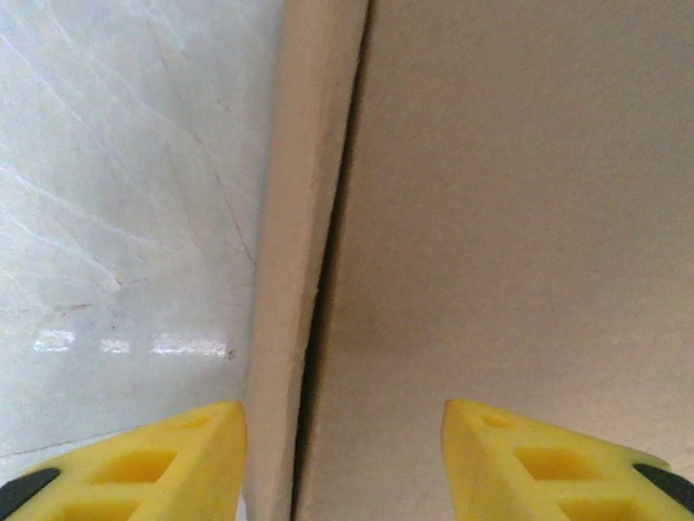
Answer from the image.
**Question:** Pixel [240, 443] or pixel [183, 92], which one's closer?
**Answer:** pixel [240, 443]

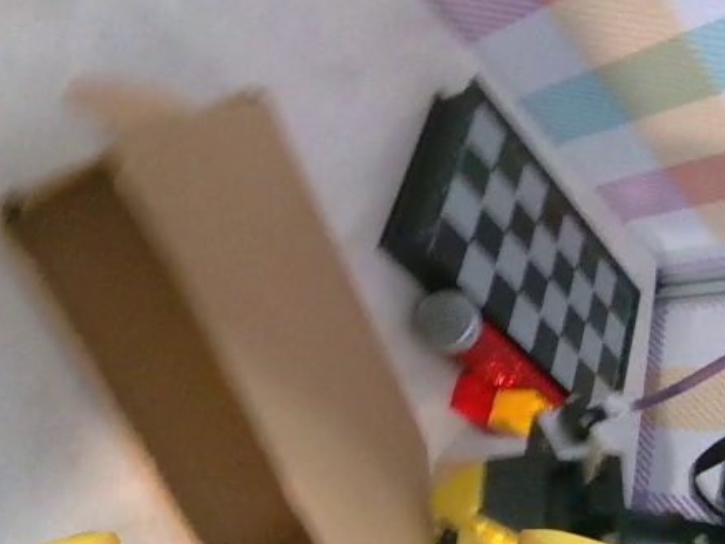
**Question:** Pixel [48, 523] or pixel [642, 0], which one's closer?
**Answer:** pixel [48, 523]

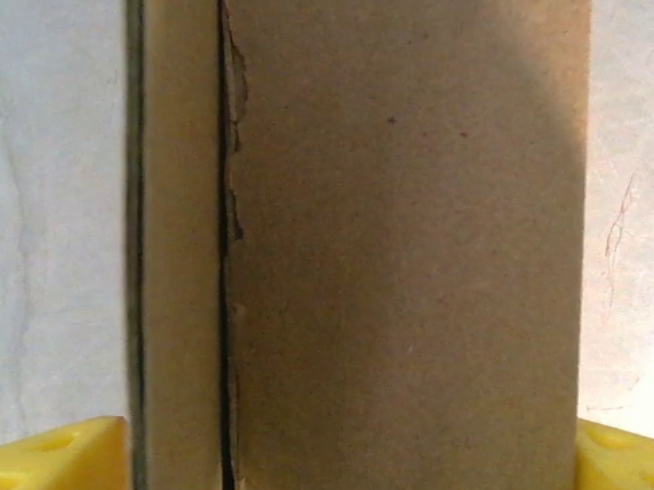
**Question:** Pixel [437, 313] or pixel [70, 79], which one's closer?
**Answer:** pixel [437, 313]

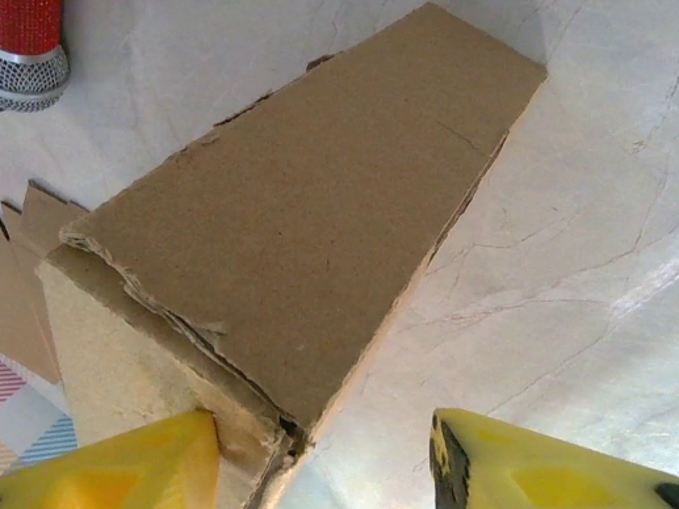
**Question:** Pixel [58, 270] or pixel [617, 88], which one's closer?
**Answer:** pixel [58, 270]

